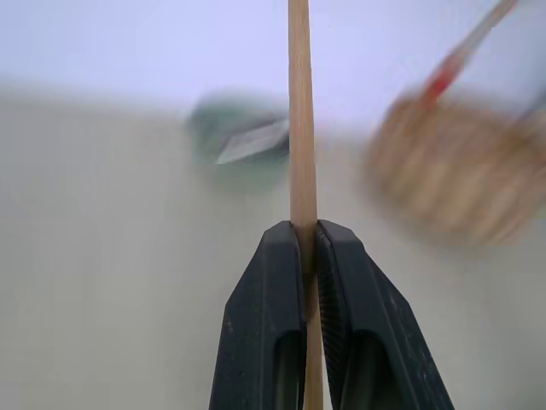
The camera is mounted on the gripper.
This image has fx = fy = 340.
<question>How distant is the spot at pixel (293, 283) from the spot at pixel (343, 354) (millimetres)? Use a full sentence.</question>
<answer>The spot at pixel (343, 354) and the spot at pixel (293, 283) are 16 millimeters apart.</answer>
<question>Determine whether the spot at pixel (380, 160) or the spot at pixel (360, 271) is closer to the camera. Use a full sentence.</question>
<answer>Looking at the spot at pixel (380, 160) and the spot at pixel (360, 271), what sits nearer the lens is the spot at pixel (360, 271).</answer>
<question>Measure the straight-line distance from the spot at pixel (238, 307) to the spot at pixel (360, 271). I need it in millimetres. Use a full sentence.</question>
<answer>The distance of the spot at pixel (238, 307) from the spot at pixel (360, 271) is about 26 millimeters.</answer>
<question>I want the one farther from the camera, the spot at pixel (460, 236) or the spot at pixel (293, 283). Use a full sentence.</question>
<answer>Of the spot at pixel (460, 236) and the spot at pixel (293, 283), the one with the larger depth is the spot at pixel (460, 236).</answer>
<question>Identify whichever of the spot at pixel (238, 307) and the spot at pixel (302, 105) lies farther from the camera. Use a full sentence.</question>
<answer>When the spot at pixel (238, 307) and the spot at pixel (302, 105) are compared by camera distance, the farther is the spot at pixel (302, 105).</answer>
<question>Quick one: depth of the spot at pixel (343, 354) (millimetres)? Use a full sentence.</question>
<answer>Along the camera's viewing axis, the spot at pixel (343, 354) is 63 millimeters out.</answer>
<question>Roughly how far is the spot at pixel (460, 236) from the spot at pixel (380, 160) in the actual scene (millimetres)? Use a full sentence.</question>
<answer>In the real scene, the spot at pixel (460, 236) and the spot at pixel (380, 160) are separated by 116 millimeters, point to point.</answer>
